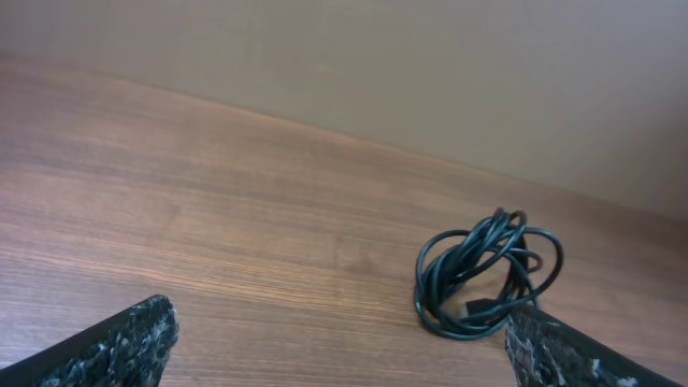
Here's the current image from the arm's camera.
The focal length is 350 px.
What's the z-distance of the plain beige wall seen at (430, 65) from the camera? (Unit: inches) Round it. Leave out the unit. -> 22
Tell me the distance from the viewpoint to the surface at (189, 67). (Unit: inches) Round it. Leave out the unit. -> 21
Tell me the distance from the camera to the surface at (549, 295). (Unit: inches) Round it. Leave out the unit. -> 16
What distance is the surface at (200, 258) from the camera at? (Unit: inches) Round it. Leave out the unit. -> 12
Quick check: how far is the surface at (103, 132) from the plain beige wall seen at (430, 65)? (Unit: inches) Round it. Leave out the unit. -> 19
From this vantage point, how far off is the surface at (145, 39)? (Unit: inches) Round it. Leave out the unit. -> 20
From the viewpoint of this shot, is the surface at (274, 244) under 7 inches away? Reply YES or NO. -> NO
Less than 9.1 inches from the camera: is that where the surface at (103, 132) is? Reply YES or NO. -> NO
